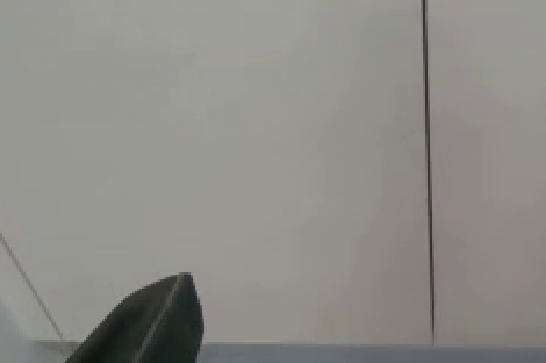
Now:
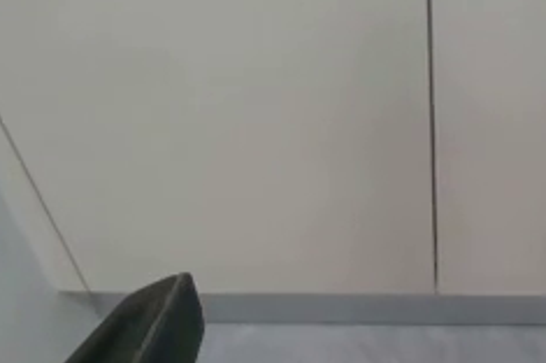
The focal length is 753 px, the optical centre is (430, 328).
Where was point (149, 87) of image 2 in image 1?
[121, 135]
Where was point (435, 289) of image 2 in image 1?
[432, 337]
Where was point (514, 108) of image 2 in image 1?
[519, 158]
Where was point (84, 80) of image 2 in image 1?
[50, 128]
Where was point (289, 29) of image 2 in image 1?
[271, 76]
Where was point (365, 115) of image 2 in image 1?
[357, 165]
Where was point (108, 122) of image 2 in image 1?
[77, 171]
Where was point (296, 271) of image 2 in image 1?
[284, 321]
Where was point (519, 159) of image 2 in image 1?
[523, 210]
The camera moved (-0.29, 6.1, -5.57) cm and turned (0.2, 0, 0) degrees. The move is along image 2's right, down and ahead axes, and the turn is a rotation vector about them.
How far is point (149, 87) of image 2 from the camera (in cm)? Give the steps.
In image 1: (121, 135)
Lens distortion: small
With the camera's turn undone = (121, 135) rotated by (-0.2, 0, 0) degrees = (121, 138)
Shift in y = 138 - 87 = 51 px
Pixels from centre = 138 - 328 = -190 px
Depth = (focal length * move down - pixels from centre * move ahead) / shift = (753 * 6.1 - (-190) * (-5.57)) / 51 = (4593.3 - 1058.3) / 51 = 3535 / 51 = 69.3 cm
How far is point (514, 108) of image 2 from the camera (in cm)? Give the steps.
In image 1: (519, 158)
Lens distortion: small
With the camera's turn undone = (519, 158) rotated by (-0.2, 0, 0) degrees = (519, 161)
Shift in y = 161 - 108 = 53 px
Pixels from centre = 161 - 328 = -167 px
Depth = (focal length * move down - pixels from centre * move ahead) / shift = (753 * 6.1 - (-167) * (-5.57)) / 53 = (4593.3 - 930.19) / 53 = 3663.11 / 53 = 69.1 cm
